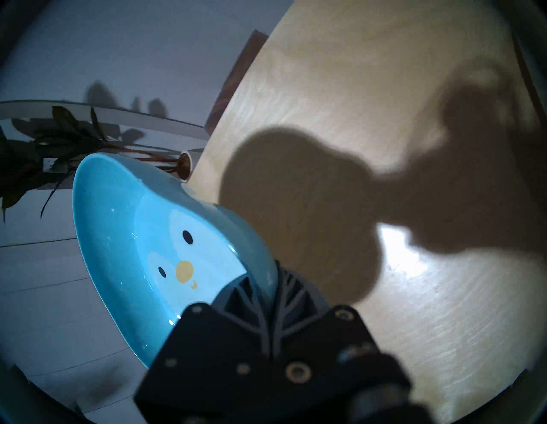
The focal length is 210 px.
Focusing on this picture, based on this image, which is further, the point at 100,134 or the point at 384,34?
the point at 100,134

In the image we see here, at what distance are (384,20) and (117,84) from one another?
4.665 ft

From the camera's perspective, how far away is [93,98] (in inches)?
38.43

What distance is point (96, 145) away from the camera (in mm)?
962

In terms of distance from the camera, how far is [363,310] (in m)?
0.193

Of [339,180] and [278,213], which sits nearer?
[339,180]

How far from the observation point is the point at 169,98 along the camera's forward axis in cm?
127.1

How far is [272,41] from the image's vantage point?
0.230 meters

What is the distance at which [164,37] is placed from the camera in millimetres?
958

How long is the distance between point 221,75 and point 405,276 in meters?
1.608

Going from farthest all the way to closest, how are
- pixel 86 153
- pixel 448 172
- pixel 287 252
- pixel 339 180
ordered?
pixel 86 153 → pixel 287 252 → pixel 339 180 → pixel 448 172

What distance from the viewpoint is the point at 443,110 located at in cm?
13.8

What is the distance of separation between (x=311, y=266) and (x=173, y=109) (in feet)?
5.020

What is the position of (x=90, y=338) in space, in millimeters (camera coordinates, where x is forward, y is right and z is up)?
(1473, -1605, -1119)

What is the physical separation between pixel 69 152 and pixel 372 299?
4.432ft

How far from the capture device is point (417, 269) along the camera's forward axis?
6.35 inches

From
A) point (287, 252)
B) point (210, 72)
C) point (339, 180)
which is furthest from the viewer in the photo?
point (210, 72)

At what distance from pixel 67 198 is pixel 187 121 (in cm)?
109.1

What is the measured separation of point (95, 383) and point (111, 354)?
31.1cm

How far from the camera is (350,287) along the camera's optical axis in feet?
0.656

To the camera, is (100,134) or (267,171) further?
(100,134)

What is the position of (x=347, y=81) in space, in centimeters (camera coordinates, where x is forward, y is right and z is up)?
(18.3, 7.3, 12.5)

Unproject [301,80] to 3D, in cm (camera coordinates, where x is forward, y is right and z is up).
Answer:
(21.3, 3.3, 14.3)
